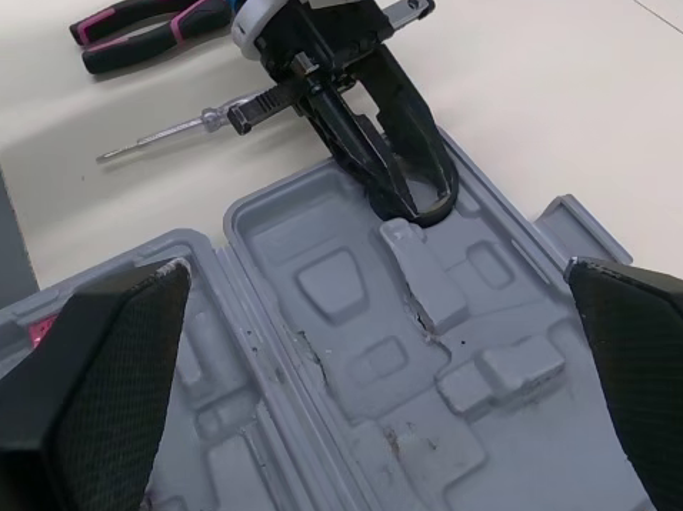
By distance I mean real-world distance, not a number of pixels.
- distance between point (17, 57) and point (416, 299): 0.311m.
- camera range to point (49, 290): 0.241m.
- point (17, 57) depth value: 0.357m.
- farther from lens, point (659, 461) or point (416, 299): Point (416, 299).
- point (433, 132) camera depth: 0.264m.
